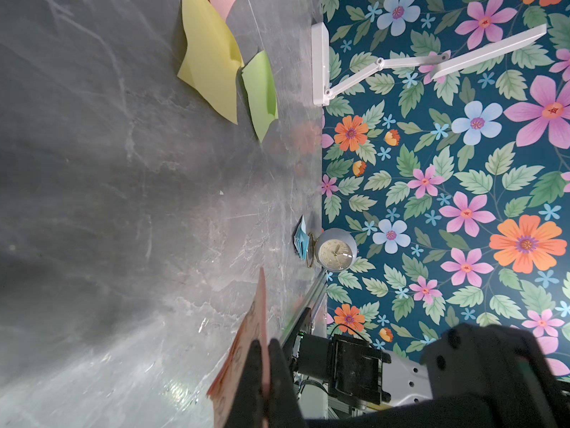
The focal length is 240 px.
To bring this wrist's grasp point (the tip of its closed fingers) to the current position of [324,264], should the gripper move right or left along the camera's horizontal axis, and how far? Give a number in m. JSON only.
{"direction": "right", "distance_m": 0.090}

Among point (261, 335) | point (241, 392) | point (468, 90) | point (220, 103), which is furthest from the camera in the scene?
point (468, 90)

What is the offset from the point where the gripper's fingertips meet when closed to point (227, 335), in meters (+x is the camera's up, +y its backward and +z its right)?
(-0.066, -0.146, -0.053)

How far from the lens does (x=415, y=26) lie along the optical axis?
0.578 meters

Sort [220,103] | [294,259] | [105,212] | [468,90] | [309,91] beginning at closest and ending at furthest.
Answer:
1. [105,212]
2. [220,103]
3. [294,259]
4. [309,91]
5. [468,90]

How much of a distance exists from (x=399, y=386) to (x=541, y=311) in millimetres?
488

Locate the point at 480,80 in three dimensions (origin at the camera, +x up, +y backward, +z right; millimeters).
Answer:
(272, -554, 425)

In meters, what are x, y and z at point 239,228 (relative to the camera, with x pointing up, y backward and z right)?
(-0.015, -0.256, -0.051)

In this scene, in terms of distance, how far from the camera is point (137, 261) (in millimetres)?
143

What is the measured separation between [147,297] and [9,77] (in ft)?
0.400

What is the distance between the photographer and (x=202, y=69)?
18.8 centimetres

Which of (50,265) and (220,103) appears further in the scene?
(220,103)

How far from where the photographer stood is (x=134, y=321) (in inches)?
5.60

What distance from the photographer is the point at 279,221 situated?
1.198 feet

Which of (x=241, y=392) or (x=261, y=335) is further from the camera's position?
(x=261, y=335)

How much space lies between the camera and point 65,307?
0.353 feet

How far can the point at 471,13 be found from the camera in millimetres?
541

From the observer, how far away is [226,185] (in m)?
0.231

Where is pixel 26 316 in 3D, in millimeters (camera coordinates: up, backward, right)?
(-41, -94, -111)

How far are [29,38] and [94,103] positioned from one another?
0.030 m

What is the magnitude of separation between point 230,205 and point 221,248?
4.2 cm

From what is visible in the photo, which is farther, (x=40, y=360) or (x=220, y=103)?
(x=220, y=103)

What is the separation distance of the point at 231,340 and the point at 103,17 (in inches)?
10.15

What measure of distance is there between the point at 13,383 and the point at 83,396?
0.115 feet

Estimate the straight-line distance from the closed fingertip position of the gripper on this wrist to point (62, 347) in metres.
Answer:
0.102

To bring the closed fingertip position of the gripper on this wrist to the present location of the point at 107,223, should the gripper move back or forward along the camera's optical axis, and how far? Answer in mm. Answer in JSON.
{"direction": "forward", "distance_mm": 31}

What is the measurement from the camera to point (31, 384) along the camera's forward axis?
0.316ft
